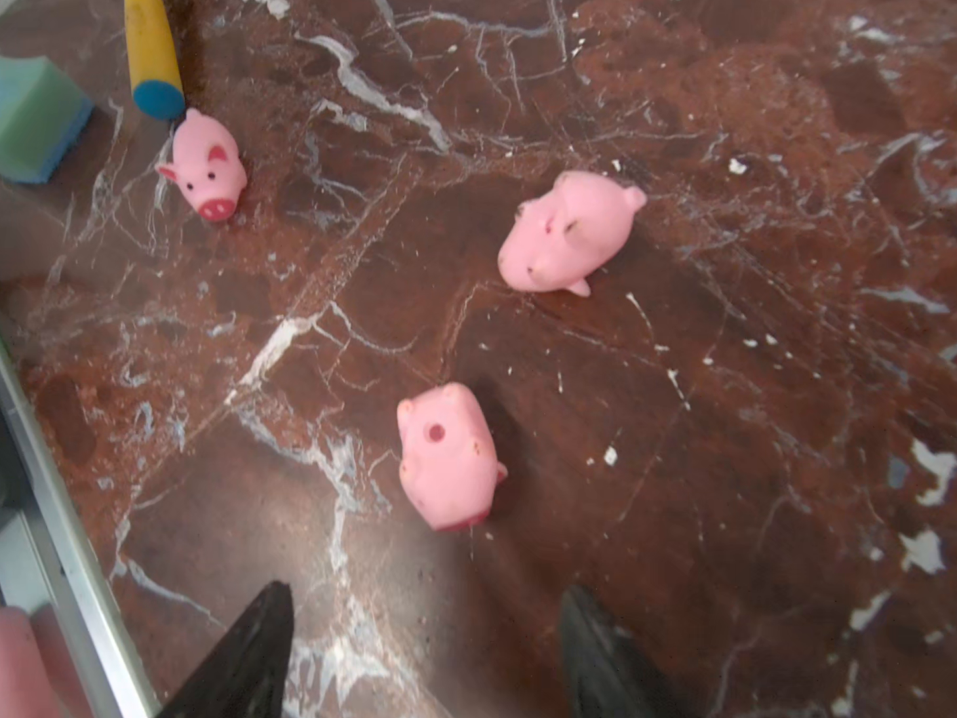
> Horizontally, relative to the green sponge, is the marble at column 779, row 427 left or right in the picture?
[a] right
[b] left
a
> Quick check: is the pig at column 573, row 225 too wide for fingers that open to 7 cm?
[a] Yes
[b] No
b
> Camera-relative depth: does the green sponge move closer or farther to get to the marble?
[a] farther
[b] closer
b
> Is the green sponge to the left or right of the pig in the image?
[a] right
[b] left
b
